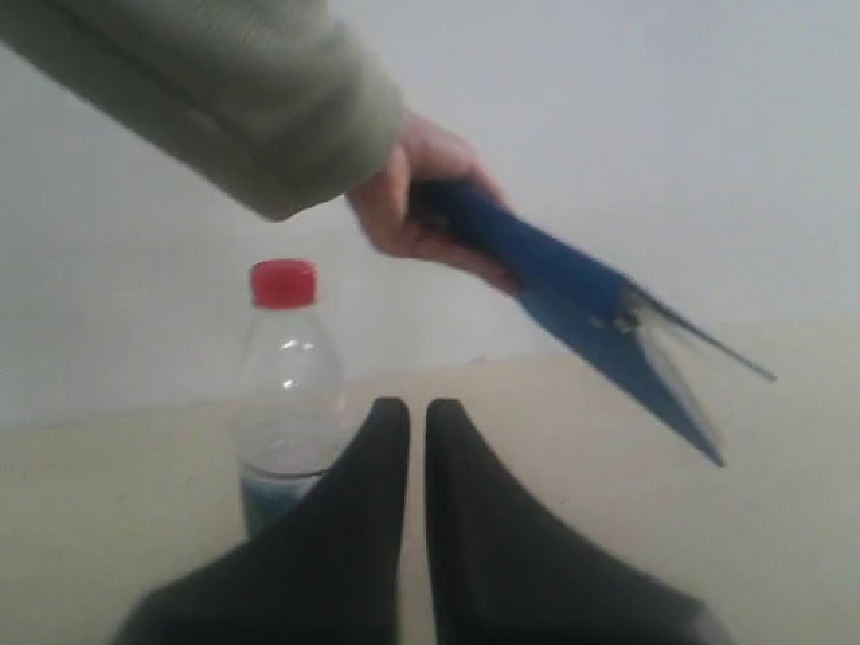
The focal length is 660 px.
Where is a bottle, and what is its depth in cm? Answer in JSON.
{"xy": [290, 423], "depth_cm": 33.6}
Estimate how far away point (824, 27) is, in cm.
78.3
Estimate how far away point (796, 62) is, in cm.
79.0
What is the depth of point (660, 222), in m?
0.816
